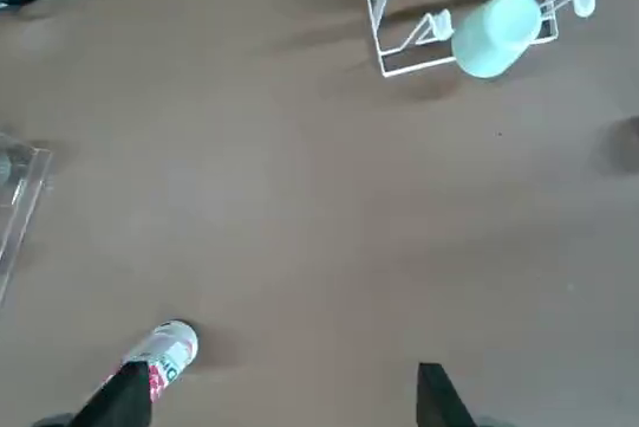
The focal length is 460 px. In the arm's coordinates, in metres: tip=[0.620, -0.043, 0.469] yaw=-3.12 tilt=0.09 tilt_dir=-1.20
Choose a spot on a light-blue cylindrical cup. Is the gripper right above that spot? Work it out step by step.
Light-blue cylindrical cup: pixel (494, 36)
Spot straight below the gripper: (322, 244)
Gap right in the image ≈ 0.173 m
Gap up in the image ≈ 0.218 m
Image right, in the arm's axes = (cos(yaw), sin(yaw)) = (cos(-3.12), sin(-3.12)) = (-1.000, -0.022)
Image up, in the arm's axes = (-sin(yaw), cos(yaw)) = (0.022, -1.000)
Move = gap right · image right + gap up · image up = 0.173 · (-1.000, -0.022) + 0.218 · (0.022, -1.000) = (-0.168, -0.222) m
Target = tip + move = (0.620, -0.043) + (-0.168, -0.222) = (0.452, -0.265) m
Length of the move = √((-0.168)² + (-0.222)²) = 0.278 m
Lined up (within 0.02 m)? 0.278 ≥ 0.02, so no
